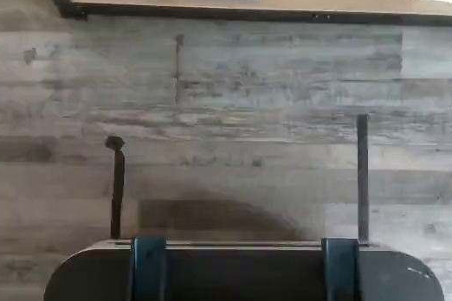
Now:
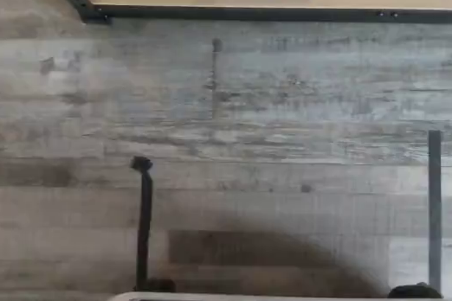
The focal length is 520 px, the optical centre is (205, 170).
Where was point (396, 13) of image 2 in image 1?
[328, 15]
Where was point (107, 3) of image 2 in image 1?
[84, 1]
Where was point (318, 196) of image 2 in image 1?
[266, 170]
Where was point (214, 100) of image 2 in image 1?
[177, 88]
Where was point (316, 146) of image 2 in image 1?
[264, 127]
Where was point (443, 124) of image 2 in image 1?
[369, 109]
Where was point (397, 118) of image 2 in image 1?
[331, 104]
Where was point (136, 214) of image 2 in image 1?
[110, 185]
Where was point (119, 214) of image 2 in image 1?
[94, 186]
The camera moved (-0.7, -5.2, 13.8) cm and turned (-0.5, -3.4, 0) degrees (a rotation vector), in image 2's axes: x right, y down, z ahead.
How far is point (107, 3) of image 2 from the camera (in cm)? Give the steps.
Match in image 1: (84, 1)
Lens distortion: small
Corrected for the turn = (84, 1) rotated by (0.5, 3.4, 0) degrees = (116, -2)
Disparity in x = 116 - 107 = 9 px, too small to triangulate
Depth by eye ~ 79.1 cm
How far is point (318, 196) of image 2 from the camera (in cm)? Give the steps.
Match in image 1: (266, 170)
Lens distortion: small
Corrected for the turn = (266, 170) rotated by (0.5, 3.4, 0) degrees = (298, 165)
Disparity in y = 165 - 196 = -31 px
Pixels from centre = 165 - 170 = -5 px
Depth = (focal length * move down - pixels from centre * move ahead) / disparity = (520 * (-5.2) - (-5) * 13.8) / (-31) = (-2704 - (-69)) / (-31) = -2635 / (-31) = 85.0 cm
